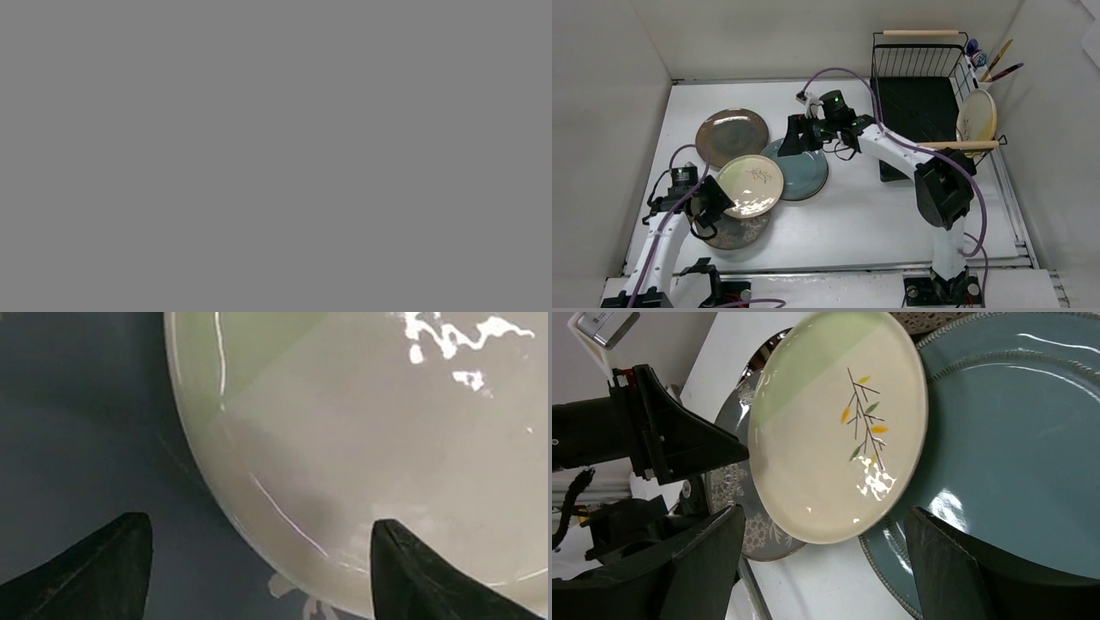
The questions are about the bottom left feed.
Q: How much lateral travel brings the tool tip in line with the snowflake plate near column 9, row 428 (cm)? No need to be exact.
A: Around 6 cm to the left.
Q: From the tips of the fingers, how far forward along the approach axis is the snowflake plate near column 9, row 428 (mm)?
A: 16 mm in the pointing direction.
